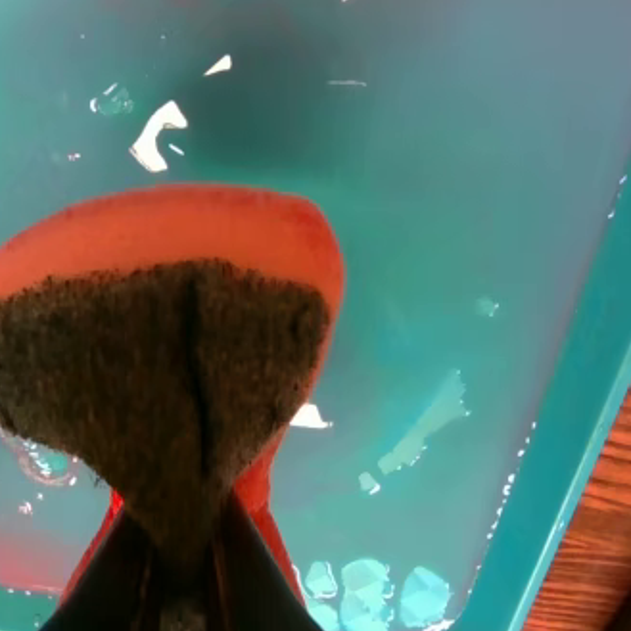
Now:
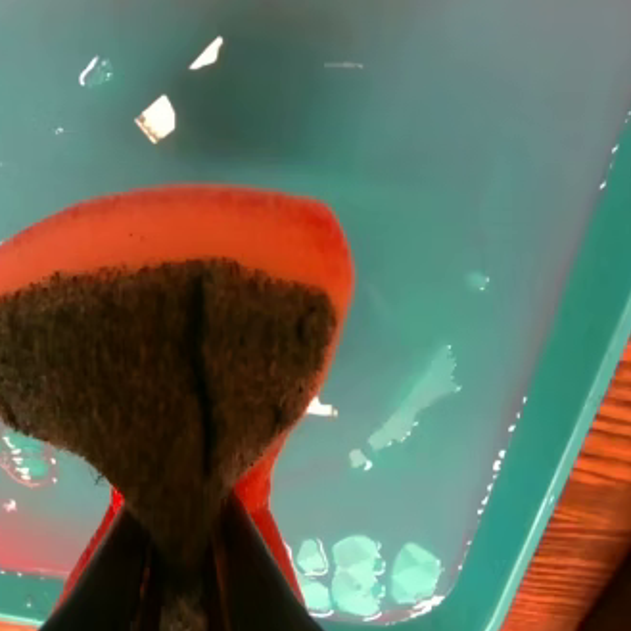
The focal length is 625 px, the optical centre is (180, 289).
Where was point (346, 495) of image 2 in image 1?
[355, 518]
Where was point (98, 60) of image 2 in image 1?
[115, 89]
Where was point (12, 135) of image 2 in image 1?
[27, 161]
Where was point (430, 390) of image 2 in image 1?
[440, 414]
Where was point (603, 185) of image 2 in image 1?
[611, 214]
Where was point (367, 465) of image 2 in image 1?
[376, 488]
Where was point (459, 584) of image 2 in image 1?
[469, 607]
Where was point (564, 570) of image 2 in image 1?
[574, 596]
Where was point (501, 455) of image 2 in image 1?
[511, 479]
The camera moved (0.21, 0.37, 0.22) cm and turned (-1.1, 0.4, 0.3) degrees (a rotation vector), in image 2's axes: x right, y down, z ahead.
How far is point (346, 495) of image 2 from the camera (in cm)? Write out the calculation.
Match in image 1: (355, 518)
Lens distortion: small
Corrected for the turn = (355, 518) rotated by (1.1, -0.4, -0.3) degrees = (350, 503)
Shift in y = 503 - 495 = 8 px, too small to triangulate
Estimated depth ≈ 21.9 cm
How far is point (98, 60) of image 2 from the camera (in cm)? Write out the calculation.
Match in image 1: (115, 89)
Lens distortion: small
Corrected for the turn = (115, 89) rotated by (1.1, -0.4, -0.3) degrees = (109, 76)
Shift in y = 76 - 60 = 16 px
Pixels from centre = 76 - 289 = -213 px
Depth = (focal length * move down - pixels from centre * move ahead) / shift = (625 * 0.37 - (-213) * 0.22) / 16 = (231.25 - (-46.86)) / 16 = 278.11 / 16 = 17.4 cm
